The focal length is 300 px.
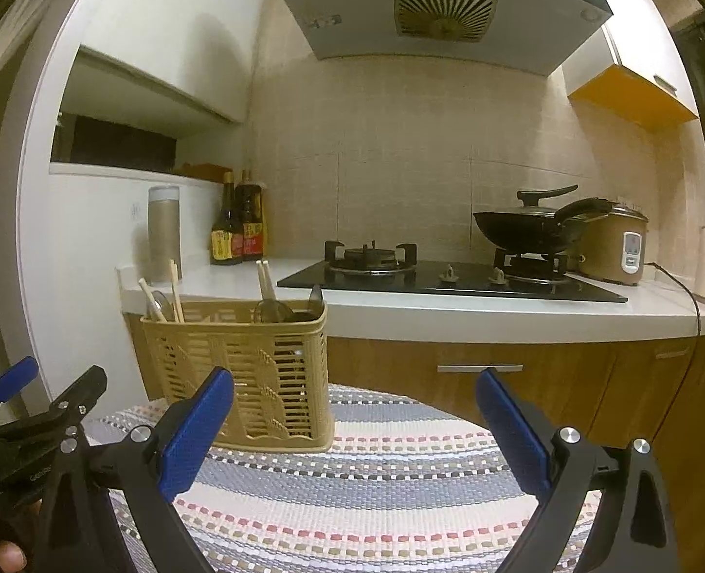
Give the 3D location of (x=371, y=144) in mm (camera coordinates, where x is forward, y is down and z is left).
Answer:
(923, -475, -63)

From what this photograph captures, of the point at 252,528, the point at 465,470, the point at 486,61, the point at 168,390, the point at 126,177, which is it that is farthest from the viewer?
the point at 486,61

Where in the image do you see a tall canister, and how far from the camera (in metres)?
(164,232), 0.501 metres

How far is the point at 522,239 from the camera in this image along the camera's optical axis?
0.61 metres

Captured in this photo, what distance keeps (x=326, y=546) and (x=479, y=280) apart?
543 mm

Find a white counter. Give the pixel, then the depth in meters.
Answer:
(456, 310), 0.403 meters

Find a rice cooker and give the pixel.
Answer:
[616,247]

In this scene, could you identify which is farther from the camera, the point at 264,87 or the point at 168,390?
the point at 264,87

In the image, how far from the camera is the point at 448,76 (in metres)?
0.83

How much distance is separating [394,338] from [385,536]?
28.0 centimetres

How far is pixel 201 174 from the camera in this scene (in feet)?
2.73

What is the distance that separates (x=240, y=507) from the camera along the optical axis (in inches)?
7.64

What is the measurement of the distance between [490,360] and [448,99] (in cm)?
88.0

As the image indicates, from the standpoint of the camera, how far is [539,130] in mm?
815

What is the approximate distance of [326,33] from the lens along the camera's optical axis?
2.355ft

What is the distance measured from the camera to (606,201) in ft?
1.12

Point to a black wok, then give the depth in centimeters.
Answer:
[529, 227], 56.9 centimeters

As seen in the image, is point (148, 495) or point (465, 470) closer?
point (148, 495)

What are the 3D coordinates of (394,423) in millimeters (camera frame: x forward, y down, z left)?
(315, 156, -47)

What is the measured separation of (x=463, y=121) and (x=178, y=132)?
105.1cm

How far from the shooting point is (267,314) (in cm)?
24.5

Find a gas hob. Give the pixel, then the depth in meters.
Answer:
(446, 278), 0.526 meters
